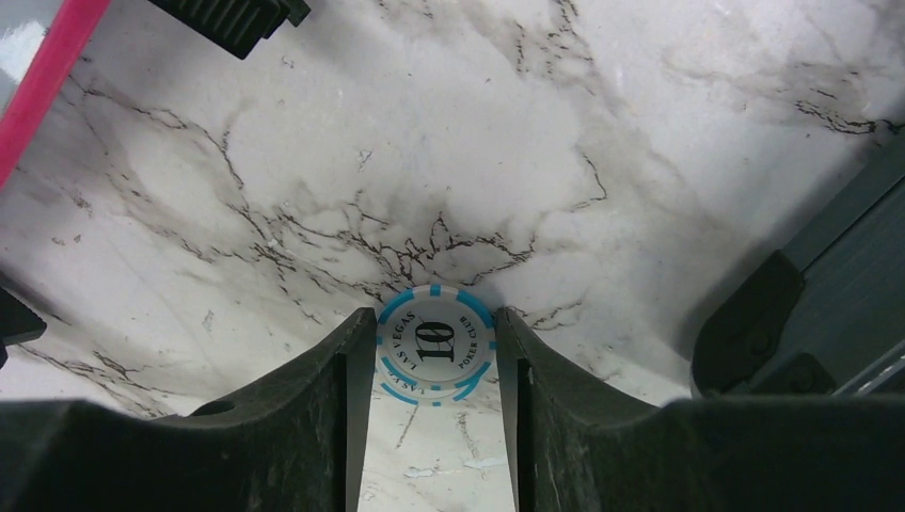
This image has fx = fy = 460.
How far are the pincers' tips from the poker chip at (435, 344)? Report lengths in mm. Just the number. 13
